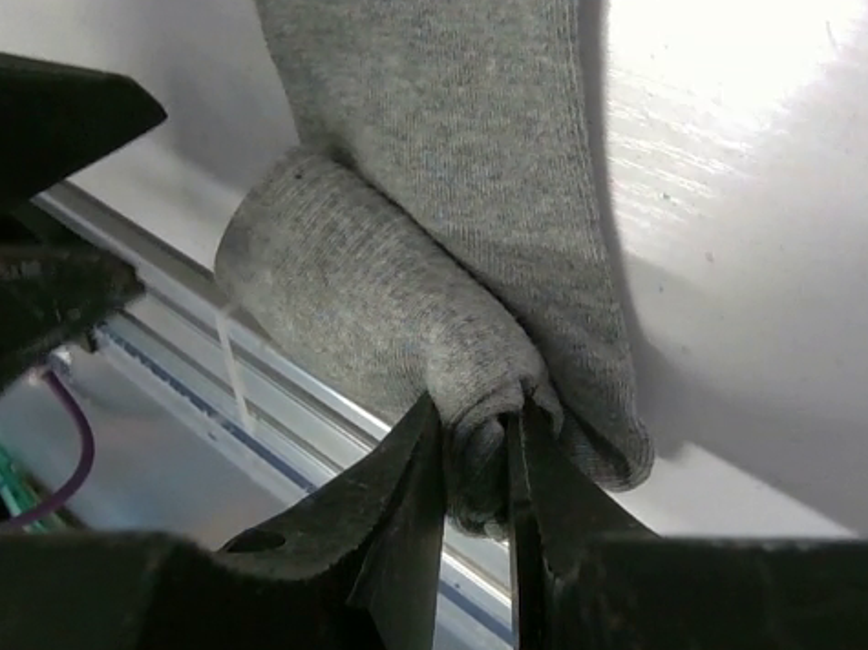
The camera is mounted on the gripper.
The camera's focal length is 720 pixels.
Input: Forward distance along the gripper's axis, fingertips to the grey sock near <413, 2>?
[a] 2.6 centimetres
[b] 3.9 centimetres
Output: b
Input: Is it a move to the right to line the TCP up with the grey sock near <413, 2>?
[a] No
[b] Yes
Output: a
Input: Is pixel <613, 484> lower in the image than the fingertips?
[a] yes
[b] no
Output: a
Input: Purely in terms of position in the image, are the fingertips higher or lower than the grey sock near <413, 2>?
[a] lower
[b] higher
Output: a
